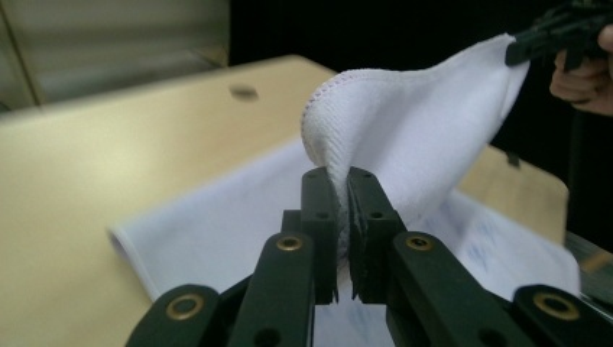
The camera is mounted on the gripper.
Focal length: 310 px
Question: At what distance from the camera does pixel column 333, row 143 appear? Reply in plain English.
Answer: About 4.4 inches from the camera.

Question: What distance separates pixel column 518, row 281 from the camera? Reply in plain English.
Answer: I'd say 13.4 inches.

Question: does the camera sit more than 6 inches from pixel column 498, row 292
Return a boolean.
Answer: true

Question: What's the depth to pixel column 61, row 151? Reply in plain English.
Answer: That's 13.4 inches.

